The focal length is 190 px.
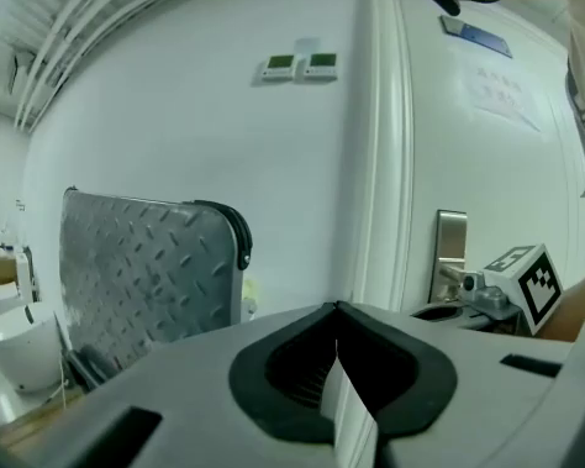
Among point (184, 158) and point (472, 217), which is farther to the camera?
point (184, 158)

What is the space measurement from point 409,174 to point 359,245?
183 mm

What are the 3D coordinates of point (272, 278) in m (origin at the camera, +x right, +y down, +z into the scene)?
(-0.044, 0.095, 0.401)

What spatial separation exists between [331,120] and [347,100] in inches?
2.56

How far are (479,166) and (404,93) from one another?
0.251 metres

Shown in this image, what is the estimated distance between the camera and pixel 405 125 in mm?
311

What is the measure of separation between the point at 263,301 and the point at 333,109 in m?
0.456

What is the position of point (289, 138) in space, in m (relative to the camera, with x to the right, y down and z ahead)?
(-0.012, -0.208, 0.379)

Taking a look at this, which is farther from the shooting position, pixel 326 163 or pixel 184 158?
pixel 184 158

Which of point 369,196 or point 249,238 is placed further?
point 369,196

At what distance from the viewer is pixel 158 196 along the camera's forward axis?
18.95 inches

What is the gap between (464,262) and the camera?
0.288 m

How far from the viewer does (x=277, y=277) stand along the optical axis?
1.305 feet

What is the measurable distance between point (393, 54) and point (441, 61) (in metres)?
0.153

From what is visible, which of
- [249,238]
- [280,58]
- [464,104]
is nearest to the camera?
[249,238]

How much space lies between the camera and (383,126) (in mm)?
308

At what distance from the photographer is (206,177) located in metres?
0.435

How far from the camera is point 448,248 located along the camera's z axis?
29.8 cm

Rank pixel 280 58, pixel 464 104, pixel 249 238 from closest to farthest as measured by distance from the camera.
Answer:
pixel 249 238, pixel 464 104, pixel 280 58

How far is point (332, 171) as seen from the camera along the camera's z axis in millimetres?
357

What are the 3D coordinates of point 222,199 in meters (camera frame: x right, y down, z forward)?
(-0.163, -0.077, 0.424)

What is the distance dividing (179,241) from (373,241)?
1.016 ft

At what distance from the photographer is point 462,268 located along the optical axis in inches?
11.36
